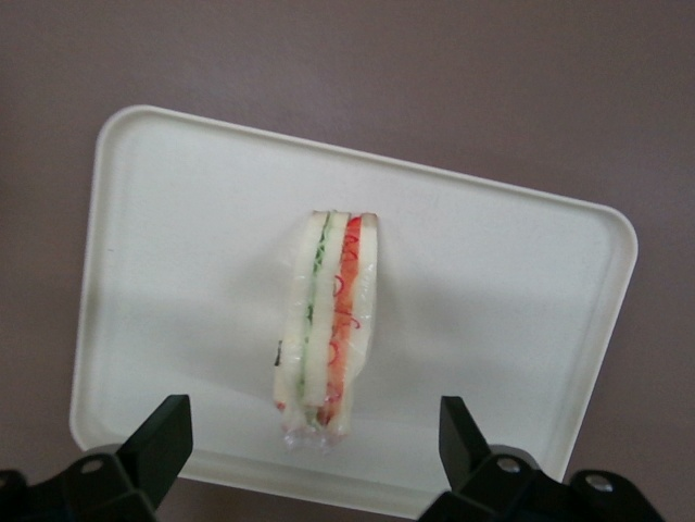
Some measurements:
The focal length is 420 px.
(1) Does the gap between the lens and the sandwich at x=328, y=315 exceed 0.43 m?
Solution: no
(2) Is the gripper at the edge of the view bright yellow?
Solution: No, the gripper is black.
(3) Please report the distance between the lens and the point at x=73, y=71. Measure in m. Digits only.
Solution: 0.285
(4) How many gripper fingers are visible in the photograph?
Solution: Two gripper fingers.
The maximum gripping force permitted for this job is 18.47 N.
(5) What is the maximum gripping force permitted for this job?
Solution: The maximum permitted gripping force is 18.47 N.
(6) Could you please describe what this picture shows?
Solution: A wrapped sandwich with green and orange-red fillings lies on a white rectangular tray on a brownish surface, with two black gripper fingers visible at the bottom edge.
